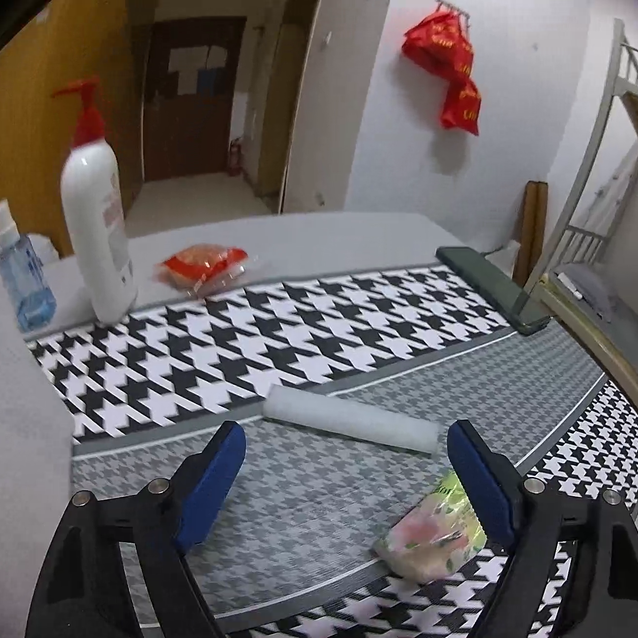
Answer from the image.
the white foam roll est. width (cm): 2.1
